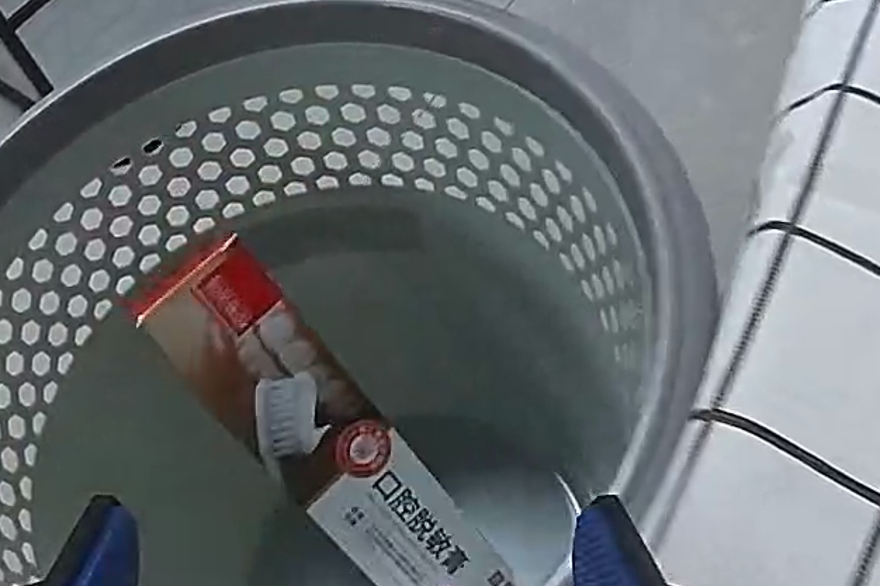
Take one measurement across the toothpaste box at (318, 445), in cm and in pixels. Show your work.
Actual size ≈ 5.0 cm
Opposite edges: (280, 478), (372, 401)
Size in pixels = √((372 - 280)² + (478 - 401)²) = 120 px
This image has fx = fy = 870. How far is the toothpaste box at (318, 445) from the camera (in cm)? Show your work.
Distance = focal length × actual size / size in pixels = 870 × 5.0 / 120 = 36.2 cm
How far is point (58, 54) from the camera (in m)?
1.627
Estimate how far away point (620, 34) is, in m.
1.269
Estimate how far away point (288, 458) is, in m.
0.358
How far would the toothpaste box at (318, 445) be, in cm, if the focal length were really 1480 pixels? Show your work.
Distance = focal length × actual size / size in pixels = 1480 × 5.0 / 120 = 61.7 cm
